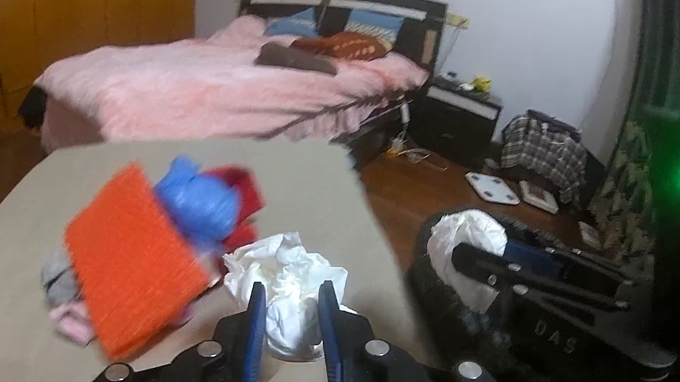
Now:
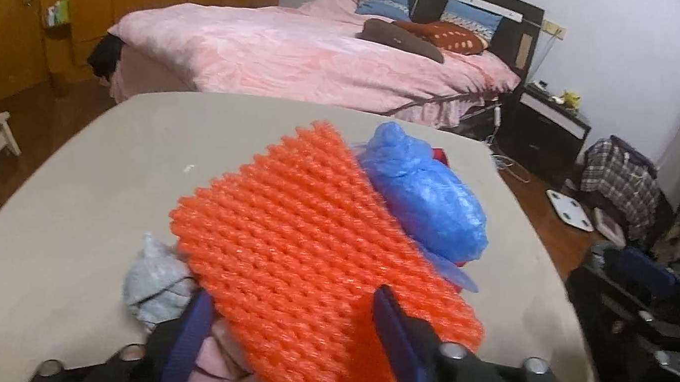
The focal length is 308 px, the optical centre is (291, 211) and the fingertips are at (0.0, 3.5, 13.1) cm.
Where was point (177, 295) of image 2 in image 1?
[66, 279]
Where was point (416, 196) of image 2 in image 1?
[176, 200]
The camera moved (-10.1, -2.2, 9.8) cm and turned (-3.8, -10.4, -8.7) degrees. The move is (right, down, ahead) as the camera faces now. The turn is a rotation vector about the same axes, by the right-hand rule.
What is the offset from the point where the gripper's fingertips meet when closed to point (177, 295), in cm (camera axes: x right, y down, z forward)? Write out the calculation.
Same point in image 1: (66, 279)
Lens distortion: too large to triangulate
Estimated depth ≈ 13.7 cm
Right of the camera ≈ -5.5 cm
Down from the camera ≈ 4.1 cm
From the fingertips = (right, down, depth) - fingertips = (-5.5, 4.1, 13.7) - (0.0, 3.5, 13.1) = (-5.5, 0.6, 0.6) cm
Would the fingertips close on that exact spot? no
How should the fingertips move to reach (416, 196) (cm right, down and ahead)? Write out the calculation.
Same point in image 1: (176, 200)
Lens distortion: too large to triangulate
Estimated depth ≈ 13.6 cm
Right of the camera ≈ 5.9 cm
Down from the camera ≈ -0.7 cm
From the fingertips = (right, down, depth) - fingertips = (5.9, -0.7, 13.6) - (0.0, 3.5, 13.1) = (5.9, -4.2, 0.5) cm
Would the fingertips close on that exact spot? no
